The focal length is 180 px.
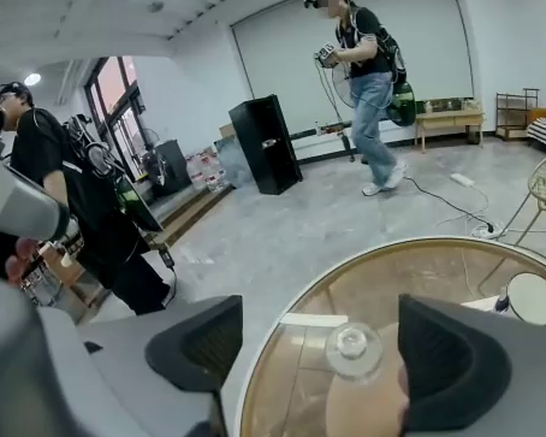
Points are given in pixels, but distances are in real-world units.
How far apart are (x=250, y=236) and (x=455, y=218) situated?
153.6 centimetres

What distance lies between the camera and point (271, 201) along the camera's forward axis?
6.791ft

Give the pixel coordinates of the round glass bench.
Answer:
(294,393)

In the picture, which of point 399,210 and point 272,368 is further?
point 399,210

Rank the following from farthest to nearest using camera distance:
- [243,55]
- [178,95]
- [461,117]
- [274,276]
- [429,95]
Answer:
[178,95]
[243,55]
[429,95]
[461,117]
[274,276]

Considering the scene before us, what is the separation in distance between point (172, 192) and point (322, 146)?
277.9 cm

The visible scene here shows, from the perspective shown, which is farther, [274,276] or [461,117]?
[461,117]

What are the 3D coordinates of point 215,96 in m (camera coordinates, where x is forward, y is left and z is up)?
(2.855, 1.073, 2.077)

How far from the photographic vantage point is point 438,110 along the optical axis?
1.79 meters

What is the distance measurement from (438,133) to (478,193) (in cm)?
179.8

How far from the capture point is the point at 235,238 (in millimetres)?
1648

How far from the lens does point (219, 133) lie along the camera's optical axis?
320.8 centimetres

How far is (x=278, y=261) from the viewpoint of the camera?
46.01 inches

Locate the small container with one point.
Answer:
(352, 349)

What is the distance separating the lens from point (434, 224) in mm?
840

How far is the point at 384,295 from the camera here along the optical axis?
1.108 feet

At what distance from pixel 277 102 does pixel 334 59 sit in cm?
104.3

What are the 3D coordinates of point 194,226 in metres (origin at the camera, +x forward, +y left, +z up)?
(2.300, 0.993, -0.108)

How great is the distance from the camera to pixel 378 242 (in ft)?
3.10
